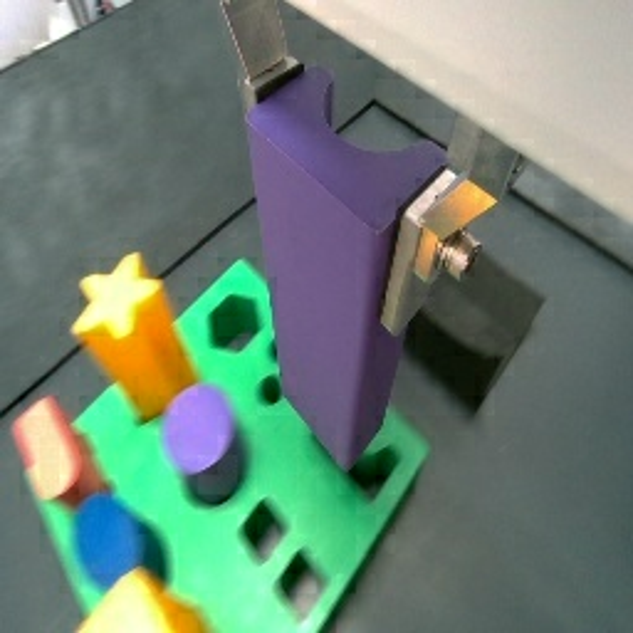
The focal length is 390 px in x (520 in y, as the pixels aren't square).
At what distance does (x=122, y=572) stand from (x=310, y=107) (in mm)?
221

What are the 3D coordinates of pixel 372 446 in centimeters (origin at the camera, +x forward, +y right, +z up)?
(30.3, 4.9, -7.5)

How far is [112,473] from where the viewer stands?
30.6 cm

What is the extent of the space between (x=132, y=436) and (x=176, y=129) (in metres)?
0.28

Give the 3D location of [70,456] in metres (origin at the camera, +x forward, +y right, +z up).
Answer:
(0.261, -0.162, -0.070)

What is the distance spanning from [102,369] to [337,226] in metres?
0.37

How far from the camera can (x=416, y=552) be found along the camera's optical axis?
31.1 cm

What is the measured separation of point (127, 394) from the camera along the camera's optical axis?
298 millimetres

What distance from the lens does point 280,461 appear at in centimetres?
30.2

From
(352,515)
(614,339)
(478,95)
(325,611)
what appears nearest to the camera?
(478,95)

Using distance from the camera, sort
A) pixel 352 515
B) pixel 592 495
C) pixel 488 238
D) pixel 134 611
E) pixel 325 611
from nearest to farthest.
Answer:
pixel 134 611
pixel 325 611
pixel 352 515
pixel 592 495
pixel 488 238

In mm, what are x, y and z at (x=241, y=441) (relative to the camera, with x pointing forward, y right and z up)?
(289, -51, -68)

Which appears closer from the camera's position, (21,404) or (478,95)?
(478,95)

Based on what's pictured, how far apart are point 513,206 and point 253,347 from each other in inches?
13.86

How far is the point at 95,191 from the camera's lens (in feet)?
1.38

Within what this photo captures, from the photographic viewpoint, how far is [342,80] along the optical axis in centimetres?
55.5

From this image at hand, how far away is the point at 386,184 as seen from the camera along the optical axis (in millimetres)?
119

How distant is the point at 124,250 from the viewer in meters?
0.44

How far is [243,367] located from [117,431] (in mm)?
111

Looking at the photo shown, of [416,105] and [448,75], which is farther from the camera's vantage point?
[416,105]

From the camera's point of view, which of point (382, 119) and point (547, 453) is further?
point (382, 119)

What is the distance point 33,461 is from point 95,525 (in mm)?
62

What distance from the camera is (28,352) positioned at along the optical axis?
0.40m
